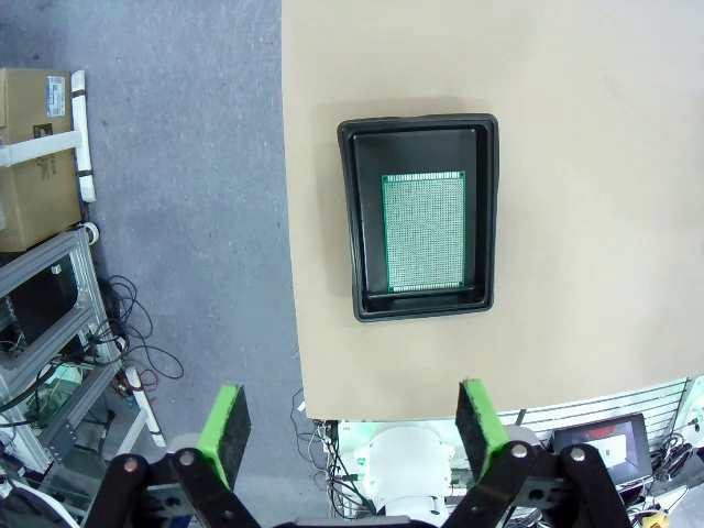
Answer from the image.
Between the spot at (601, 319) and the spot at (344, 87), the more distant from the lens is the spot at (601, 319).
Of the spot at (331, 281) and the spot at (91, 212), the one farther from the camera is the spot at (91, 212).
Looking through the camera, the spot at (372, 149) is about 0.348 m away.
